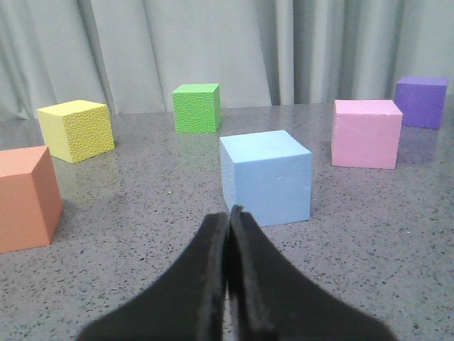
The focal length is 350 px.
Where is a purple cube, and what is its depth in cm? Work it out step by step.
Location: (420, 97)
Opposite edges: (417, 126), (422, 76)
Size in pixels = sqrt((422 - 417)^2 + (126 - 76)^2) = 50 px
True size: about 7.3 cm
Depth = focal length * true size / size in pixels = 350 * 7.3 / 50 = 51.1 cm
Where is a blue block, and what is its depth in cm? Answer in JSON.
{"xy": [267, 167], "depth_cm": 26.2}
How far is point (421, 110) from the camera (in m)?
0.48
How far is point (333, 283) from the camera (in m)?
0.22
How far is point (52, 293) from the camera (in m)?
0.23
